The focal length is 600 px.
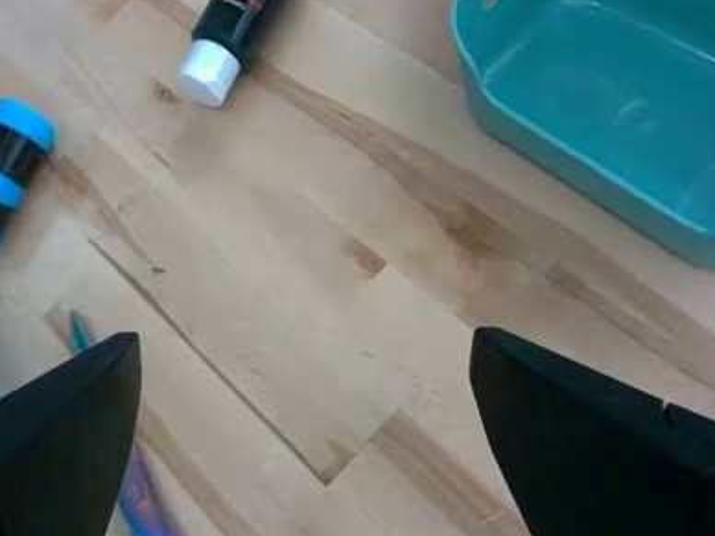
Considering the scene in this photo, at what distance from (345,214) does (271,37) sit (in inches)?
4.38

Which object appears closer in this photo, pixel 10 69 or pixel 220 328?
pixel 220 328

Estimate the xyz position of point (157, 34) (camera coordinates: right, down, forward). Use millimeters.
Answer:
(-113, -133, 325)

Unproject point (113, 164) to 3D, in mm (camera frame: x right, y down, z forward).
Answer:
(-129, -55, 301)

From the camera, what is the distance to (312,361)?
259 millimetres

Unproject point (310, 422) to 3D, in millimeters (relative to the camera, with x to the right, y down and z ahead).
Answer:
(-20, 64, 251)

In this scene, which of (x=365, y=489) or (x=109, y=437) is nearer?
(x=109, y=437)

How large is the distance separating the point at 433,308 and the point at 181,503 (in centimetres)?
13.5

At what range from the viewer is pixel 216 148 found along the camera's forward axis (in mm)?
297

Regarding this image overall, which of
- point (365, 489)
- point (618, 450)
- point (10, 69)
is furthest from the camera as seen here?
point (10, 69)

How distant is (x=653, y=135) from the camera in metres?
0.272

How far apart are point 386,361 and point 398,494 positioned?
0.052 m

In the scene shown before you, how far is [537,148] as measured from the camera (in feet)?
0.835

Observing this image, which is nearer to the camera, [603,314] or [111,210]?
[603,314]

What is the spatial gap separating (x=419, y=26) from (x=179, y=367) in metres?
0.203

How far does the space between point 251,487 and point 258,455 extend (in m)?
0.013

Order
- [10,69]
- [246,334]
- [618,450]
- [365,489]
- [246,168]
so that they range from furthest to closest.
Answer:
1. [10,69]
2. [246,168]
3. [246,334]
4. [365,489]
5. [618,450]

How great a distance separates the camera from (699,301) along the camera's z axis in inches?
9.92

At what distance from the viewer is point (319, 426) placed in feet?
0.822

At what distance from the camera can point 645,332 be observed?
0.250 meters

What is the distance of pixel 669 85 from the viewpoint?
278 millimetres

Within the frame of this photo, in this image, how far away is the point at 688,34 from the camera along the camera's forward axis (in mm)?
281

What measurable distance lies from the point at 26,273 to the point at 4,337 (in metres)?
0.034
